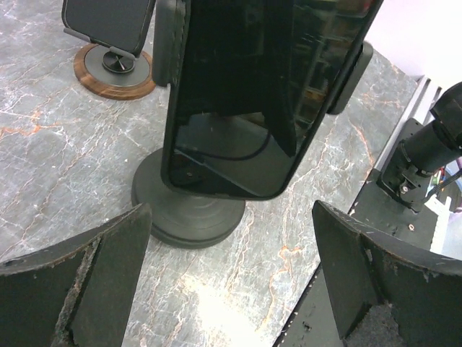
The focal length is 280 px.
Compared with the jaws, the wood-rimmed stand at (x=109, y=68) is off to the left.
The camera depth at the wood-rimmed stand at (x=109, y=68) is 12.5 in.
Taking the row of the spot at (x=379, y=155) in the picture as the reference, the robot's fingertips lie below it.
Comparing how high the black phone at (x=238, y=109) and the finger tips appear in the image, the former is higher.
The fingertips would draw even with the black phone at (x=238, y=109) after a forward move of 1.2 in.
